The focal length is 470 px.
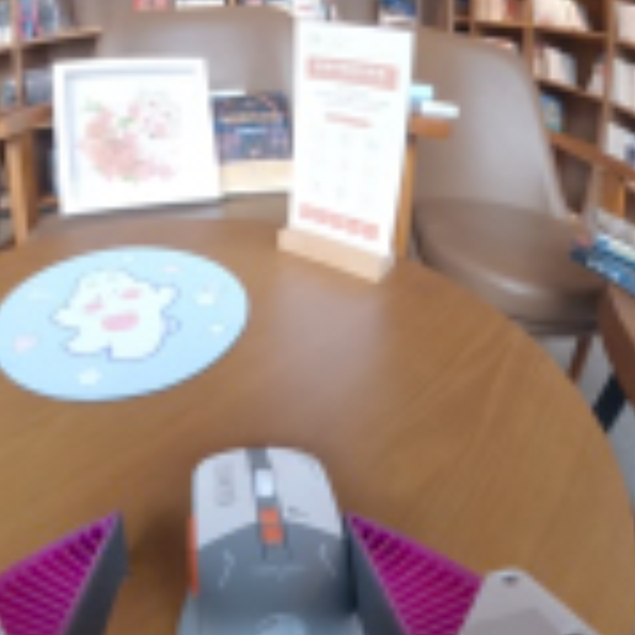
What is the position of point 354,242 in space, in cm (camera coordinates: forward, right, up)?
(41.9, 3.5, 6.7)

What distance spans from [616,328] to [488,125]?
2.452 feet

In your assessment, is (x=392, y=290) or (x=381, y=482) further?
(x=392, y=290)

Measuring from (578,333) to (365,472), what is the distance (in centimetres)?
66.6

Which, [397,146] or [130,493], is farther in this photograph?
[397,146]

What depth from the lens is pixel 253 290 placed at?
0.38 meters

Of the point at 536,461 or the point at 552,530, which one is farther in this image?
the point at 536,461

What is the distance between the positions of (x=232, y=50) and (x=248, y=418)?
35.55 inches

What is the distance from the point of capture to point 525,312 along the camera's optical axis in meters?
0.69

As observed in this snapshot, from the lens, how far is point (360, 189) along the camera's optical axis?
1.289ft

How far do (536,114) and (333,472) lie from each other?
113.5 cm

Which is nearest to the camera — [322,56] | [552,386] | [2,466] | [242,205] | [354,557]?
[354,557]

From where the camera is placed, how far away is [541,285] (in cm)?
68.4

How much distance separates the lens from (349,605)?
0.13 meters

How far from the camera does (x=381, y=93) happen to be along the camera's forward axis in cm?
34.1

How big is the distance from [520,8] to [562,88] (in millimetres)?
768

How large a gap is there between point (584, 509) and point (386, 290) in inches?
9.49

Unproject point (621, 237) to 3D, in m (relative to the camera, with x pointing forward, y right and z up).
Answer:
(0.536, 0.430, 0.115)

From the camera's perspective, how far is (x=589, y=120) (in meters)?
2.24

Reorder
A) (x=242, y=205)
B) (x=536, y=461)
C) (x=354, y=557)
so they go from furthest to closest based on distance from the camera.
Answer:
(x=242, y=205) > (x=536, y=461) > (x=354, y=557)

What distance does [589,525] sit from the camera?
0.21 meters

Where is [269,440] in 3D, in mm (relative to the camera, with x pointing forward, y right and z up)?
(247, -25, -66)

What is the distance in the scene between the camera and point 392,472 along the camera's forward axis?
9.36 inches
